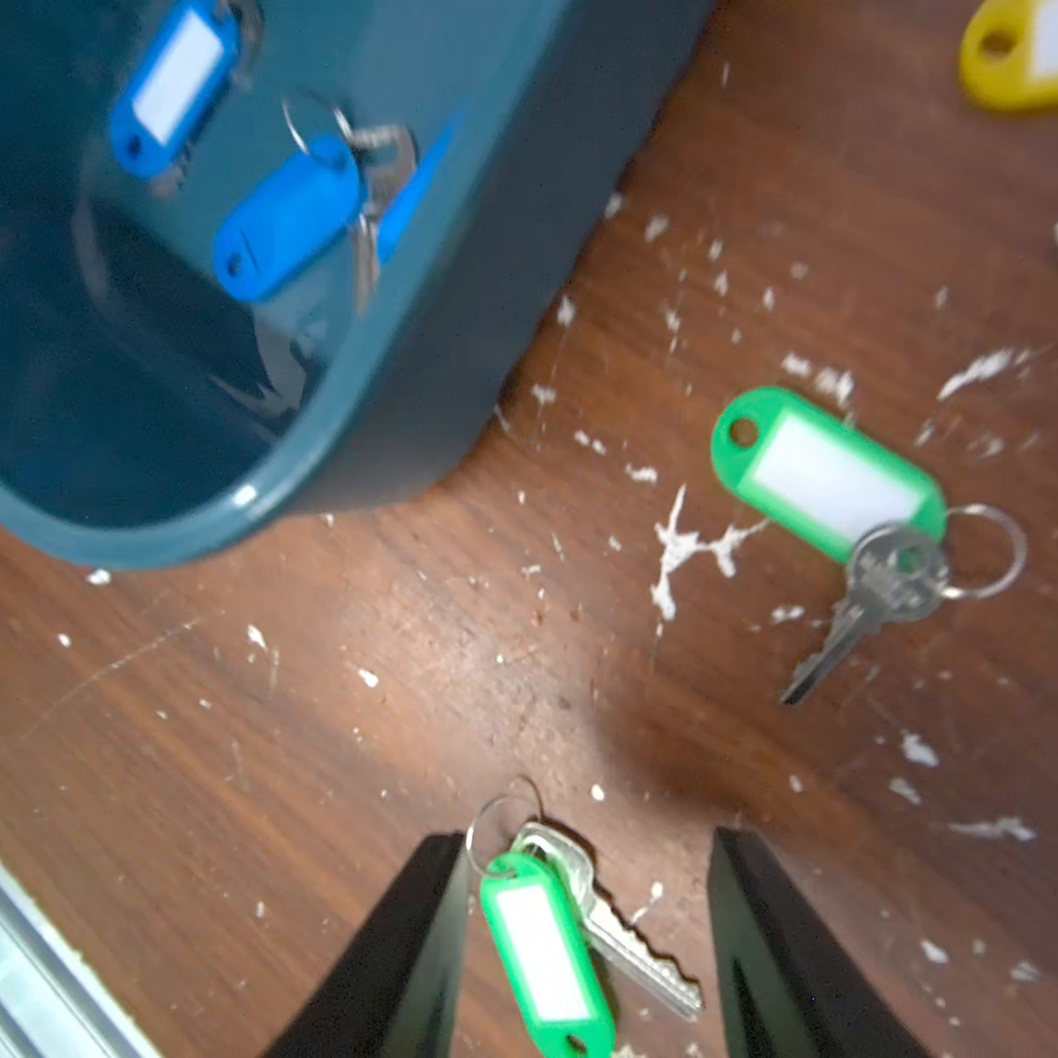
Q: If a tape measure were stretched from the blue-tagged key near (x=298, y=211) to the green-tagged key near (x=527, y=901), which way would it unroll in the image, left or right?
Options: right | left
A: right
Q: If the green-tagged key near (x=527, y=901) were nudged slightly to the right in the image, would the gap between it and the yellow tag near (x=1044, y=53) in the photo shrink?
Options: yes | no
A: yes
Q: From the camera's view, which side of the blue-tagged key near (x=298, y=211) should you push, right or left, to slide it away from the yellow tag near (x=1044, y=53)?
Options: right | left
A: right
